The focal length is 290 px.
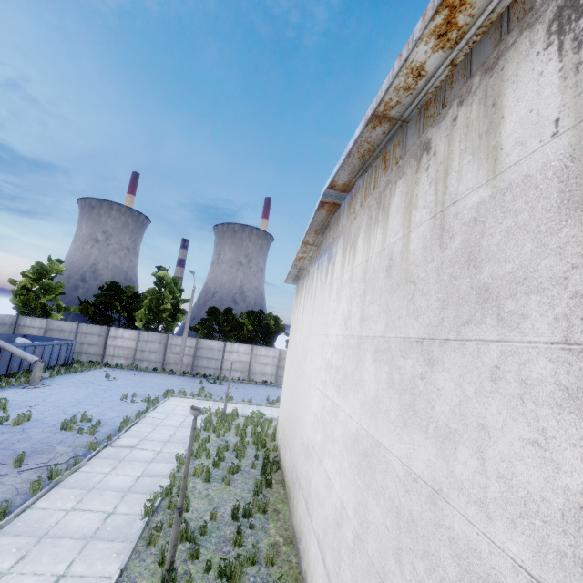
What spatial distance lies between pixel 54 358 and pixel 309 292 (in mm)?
24518

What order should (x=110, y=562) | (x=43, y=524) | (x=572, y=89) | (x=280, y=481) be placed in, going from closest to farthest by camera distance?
(x=572, y=89), (x=110, y=562), (x=43, y=524), (x=280, y=481)

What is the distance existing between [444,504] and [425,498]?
0.29 metres

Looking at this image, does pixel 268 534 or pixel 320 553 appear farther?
pixel 268 534

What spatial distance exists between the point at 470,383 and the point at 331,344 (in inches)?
176

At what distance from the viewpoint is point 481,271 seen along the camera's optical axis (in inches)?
97.3

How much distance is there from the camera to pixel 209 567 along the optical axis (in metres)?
6.23

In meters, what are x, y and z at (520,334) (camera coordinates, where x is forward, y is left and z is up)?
(2.02, -1.59, -0.30)

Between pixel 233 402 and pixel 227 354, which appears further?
pixel 227 354

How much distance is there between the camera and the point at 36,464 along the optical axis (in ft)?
31.2

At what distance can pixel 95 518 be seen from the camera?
24.2 ft

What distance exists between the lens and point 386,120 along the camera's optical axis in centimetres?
439

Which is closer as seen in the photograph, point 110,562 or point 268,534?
point 110,562

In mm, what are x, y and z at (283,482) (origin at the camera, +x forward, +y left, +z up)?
(10289, 273, -6736)

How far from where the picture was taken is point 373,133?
4.73m

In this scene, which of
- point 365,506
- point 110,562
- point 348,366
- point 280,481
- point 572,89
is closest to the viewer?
point 572,89

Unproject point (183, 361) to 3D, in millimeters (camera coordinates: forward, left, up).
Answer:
(29828, 11046, -7131)

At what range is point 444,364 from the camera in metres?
2.77

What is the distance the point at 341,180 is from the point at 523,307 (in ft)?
17.3

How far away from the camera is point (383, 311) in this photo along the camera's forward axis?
168 inches

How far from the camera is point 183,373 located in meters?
29.2

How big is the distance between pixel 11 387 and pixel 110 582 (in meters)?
17.9

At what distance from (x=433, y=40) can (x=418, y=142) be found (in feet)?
3.66
